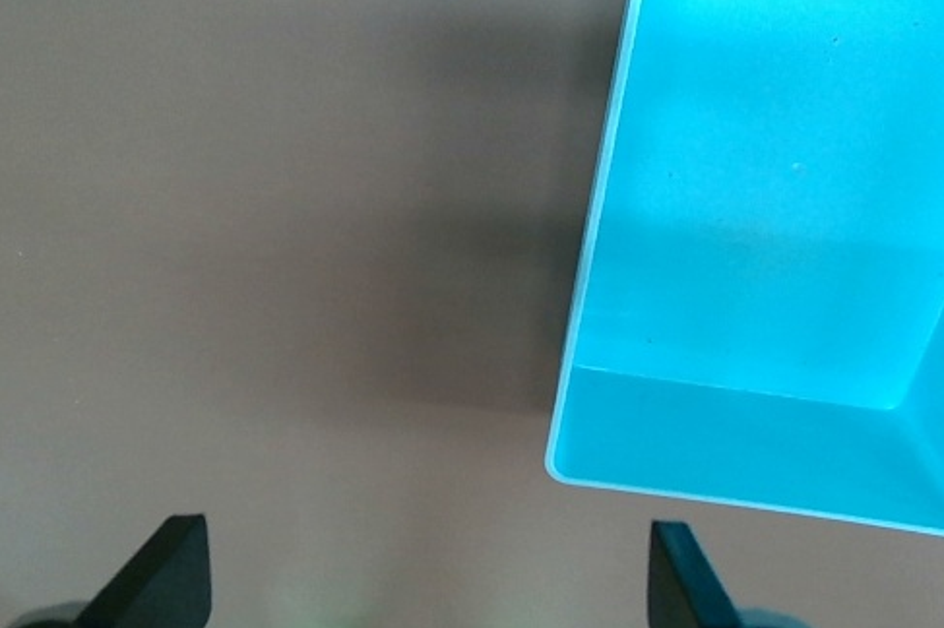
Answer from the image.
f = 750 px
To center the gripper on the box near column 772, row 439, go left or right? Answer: right
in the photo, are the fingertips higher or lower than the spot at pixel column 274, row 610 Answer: higher
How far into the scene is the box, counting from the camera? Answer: 446 mm
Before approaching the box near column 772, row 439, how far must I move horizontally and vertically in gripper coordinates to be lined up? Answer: right by 185 mm, down by 76 mm
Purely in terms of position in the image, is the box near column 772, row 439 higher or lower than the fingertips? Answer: higher
